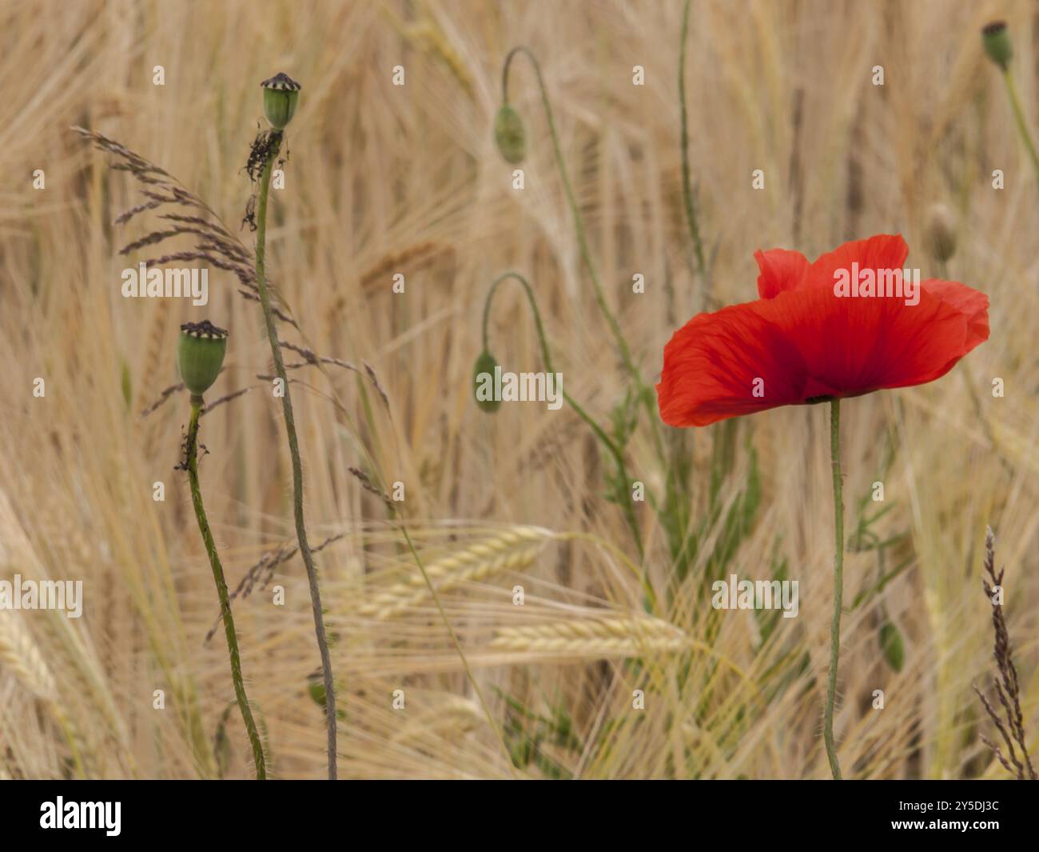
The span of the red poppy flower along its longest direction is eight centimetres.
Going straight from the green poppy seed pod @ (201, 355) to the red poppy flower @ (819, 334) covers fourteen centimetres.
In reality, the green poppy seed pod @ (201, 355) is one centimetre wide.
The green poppy seed pod @ (201, 355) is at a depth of forty centimetres.
